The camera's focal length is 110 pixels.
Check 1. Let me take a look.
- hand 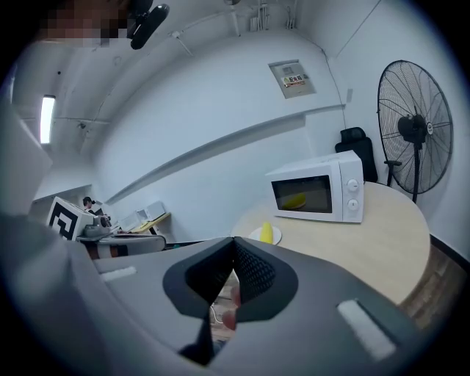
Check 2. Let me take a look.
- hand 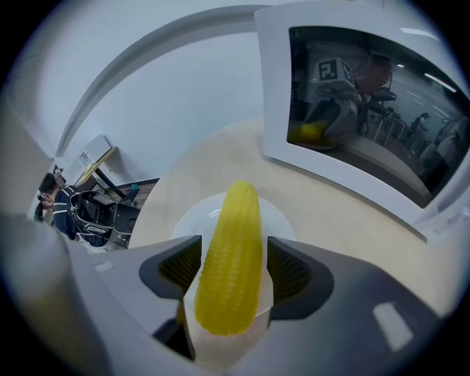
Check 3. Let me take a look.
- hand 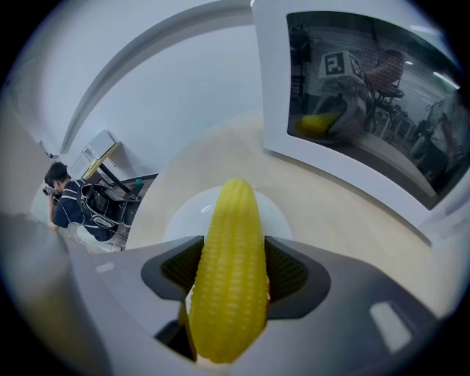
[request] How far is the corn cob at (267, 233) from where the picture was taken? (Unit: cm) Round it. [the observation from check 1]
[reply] 45
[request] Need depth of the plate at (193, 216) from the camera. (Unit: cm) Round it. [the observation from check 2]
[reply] 15
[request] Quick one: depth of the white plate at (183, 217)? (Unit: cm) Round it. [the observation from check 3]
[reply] 15
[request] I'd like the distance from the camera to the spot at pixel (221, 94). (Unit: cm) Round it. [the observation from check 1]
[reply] 115
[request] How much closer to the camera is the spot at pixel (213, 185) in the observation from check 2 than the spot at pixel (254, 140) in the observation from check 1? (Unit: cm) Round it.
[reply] 115
